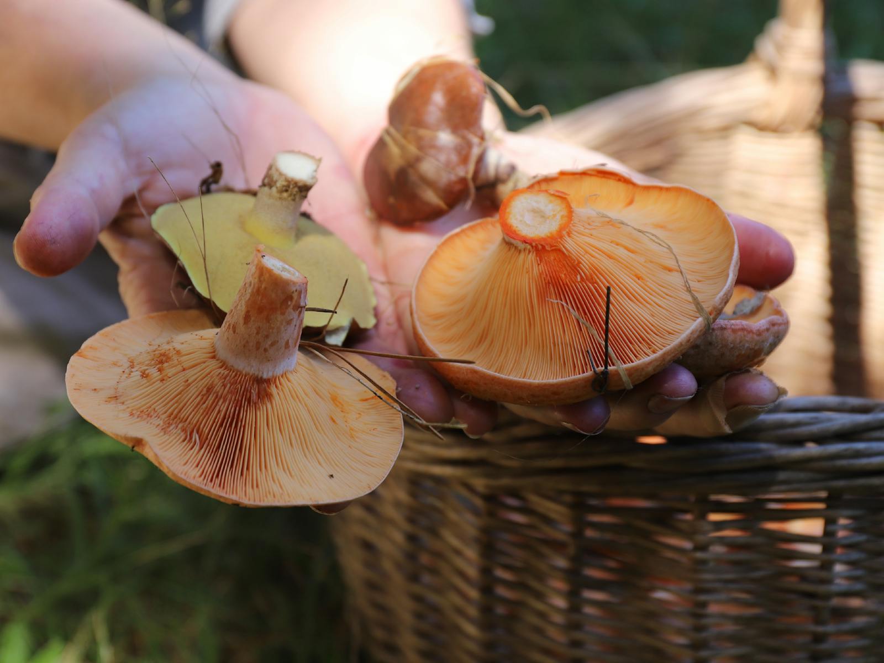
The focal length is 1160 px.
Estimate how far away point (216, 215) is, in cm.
36.5
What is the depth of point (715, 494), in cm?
34.8
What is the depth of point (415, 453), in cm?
38.1
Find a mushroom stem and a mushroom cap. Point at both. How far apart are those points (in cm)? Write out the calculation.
Mushroom stem: pixel (264, 319), depth ≈ 31.0 cm
Mushroom cap: pixel (235, 414), depth ≈ 31.3 cm
Gap in the image plane ≈ 2.7 cm
Depth gap = 31.3 - 31.0 = 0.3 cm
Straight-line distance = sqrt(gap in the image plane^2 + depth gap^2) = sqrt(2.7^2 + 0.3^2) = 2.7 cm
